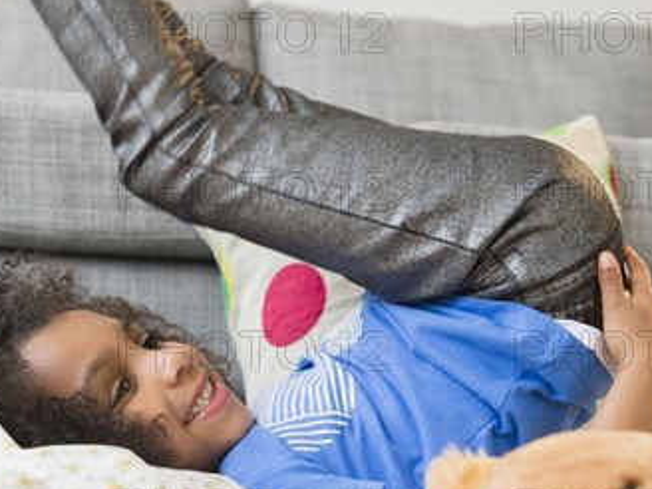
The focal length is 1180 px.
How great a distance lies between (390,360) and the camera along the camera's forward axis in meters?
1.17

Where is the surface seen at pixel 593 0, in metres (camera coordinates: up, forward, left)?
(0.51, 2.50, -0.57)

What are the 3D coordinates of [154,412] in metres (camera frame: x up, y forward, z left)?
(-0.16, 1.11, 0.16)

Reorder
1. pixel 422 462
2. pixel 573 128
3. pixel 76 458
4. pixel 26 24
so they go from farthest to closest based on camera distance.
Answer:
pixel 26 24
pixel 573 128
pixel 422 462
pixel 76 458

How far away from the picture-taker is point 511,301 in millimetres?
1114

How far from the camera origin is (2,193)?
1.45 metres

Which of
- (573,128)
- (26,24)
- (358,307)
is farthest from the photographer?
(26,24)

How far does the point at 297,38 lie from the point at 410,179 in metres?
1.00

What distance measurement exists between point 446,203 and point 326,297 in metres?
0.35

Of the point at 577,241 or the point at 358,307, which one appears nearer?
the point at 577,241

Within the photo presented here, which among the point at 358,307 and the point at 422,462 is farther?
the point at 358,307

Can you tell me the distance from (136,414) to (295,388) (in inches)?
7.4

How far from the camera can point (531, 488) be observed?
23.0 inches

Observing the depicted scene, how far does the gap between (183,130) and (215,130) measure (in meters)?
0.03

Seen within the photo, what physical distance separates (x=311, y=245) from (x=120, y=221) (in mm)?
417

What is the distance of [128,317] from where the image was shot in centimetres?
132

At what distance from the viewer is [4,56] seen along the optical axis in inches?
76.0

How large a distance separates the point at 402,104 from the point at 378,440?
1003mm

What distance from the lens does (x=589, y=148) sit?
1540 millimetres

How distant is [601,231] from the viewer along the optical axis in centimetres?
111

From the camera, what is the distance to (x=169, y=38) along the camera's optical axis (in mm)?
1164

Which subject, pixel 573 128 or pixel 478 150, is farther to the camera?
pixel 573 128

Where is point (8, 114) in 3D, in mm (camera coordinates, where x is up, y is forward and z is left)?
(163, 1471, 397)
